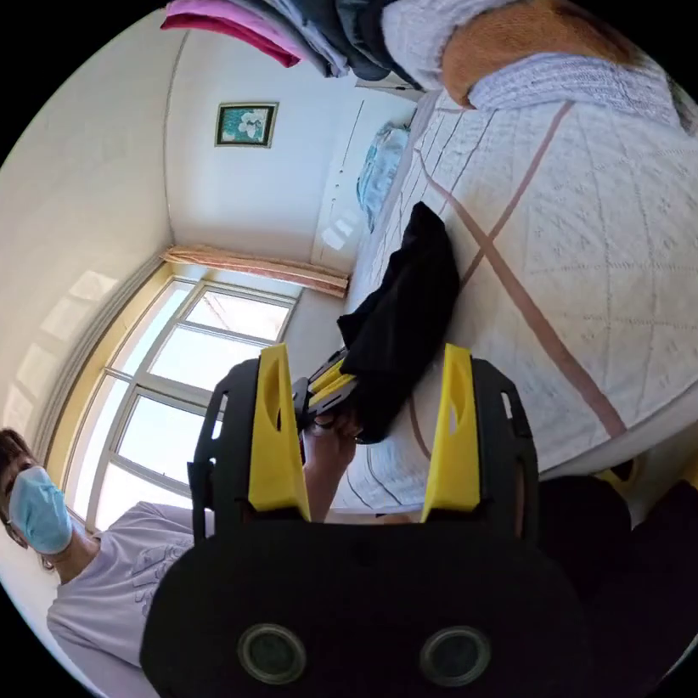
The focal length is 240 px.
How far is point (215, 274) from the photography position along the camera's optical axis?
2.89m

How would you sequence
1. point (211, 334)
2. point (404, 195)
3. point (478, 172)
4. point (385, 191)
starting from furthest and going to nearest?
point (211, 334)
point (385, 191)
point (404, 195)
point (478, 172)

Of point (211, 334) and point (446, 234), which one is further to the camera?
point (211, 334)

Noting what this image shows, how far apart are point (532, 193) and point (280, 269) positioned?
284.7 cm

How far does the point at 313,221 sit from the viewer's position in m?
2.55

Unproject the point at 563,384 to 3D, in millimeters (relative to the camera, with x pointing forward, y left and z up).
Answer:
(126, -153, -21)

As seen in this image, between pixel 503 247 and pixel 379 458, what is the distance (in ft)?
1.34

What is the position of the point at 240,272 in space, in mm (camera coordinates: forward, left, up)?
(2731, 1332, 956)

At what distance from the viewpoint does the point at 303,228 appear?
2627 mm

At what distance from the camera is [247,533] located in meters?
0.04

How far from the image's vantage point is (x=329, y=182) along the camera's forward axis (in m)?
2.19

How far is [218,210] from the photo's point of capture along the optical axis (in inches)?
99.15

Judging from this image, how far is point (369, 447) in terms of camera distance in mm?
485

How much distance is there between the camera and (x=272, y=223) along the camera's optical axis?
2.62 metres

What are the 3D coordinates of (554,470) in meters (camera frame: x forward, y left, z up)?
(0.148, -0.189, -0.107)

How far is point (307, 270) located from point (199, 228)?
1700 millimetres

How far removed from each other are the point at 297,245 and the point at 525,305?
9.903ft

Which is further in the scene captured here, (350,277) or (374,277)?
(350,277)

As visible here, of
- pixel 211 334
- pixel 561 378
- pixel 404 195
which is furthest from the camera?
pixel 211 334

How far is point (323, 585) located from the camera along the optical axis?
0.03 m

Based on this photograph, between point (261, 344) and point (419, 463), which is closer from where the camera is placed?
point (419, 463)

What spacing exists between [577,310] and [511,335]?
0.06m

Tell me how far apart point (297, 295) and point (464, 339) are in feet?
9.62
